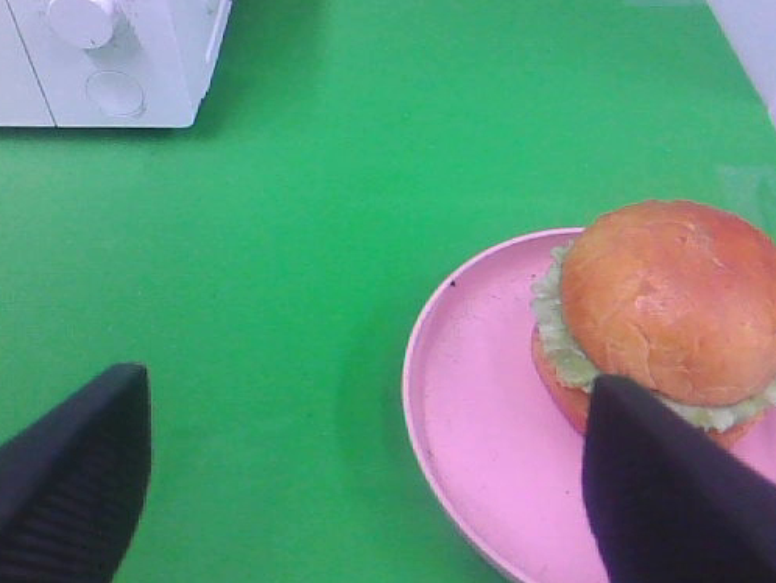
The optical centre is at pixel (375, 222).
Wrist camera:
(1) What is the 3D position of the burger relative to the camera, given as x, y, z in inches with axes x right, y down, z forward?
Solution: (4.8, 1.2, 12.5)
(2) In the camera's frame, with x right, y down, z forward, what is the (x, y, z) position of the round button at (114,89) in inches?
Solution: (-6.5, -3.2, 19.5)
